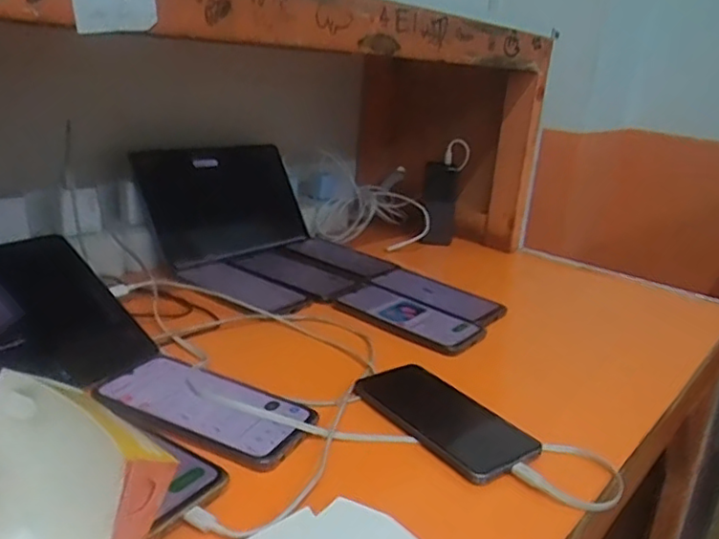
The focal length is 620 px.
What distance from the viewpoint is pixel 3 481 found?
1.225 ft

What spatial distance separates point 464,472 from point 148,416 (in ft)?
0.795

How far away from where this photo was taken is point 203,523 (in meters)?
0.393

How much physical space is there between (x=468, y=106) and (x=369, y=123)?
22.0 centimetres

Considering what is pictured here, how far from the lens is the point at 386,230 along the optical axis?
1035mm

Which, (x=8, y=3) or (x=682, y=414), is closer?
(x=8, y=3)

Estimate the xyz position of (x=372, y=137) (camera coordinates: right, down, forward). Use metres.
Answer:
(0.024, -0.241, 1.134)

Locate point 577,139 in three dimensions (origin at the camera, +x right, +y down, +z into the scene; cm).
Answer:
(47.4, -28.3, 132.5)

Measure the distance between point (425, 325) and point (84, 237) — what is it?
0.422 m

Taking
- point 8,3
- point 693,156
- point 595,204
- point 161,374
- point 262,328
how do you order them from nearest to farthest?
point 8,3 < point 161,374 < point 262,328 < point 693,156 < point 595,204

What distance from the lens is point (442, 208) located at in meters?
0.997

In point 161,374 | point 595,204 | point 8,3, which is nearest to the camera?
point 8,3

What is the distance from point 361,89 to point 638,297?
0.569 meters

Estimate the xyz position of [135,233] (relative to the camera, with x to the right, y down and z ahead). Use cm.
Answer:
(-27.3, -4.4, 78.1)

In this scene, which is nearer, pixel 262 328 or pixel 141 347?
pixel 141 347

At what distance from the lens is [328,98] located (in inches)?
43.94

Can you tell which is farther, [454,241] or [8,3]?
[454,241]

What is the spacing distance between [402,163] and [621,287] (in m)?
0.448

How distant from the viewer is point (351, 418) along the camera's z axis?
0.523 m

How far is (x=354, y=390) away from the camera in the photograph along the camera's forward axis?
0.557m

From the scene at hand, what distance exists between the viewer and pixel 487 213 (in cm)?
101.3

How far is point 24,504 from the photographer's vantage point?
37.5 centimetres

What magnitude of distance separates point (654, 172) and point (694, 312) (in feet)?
1.851
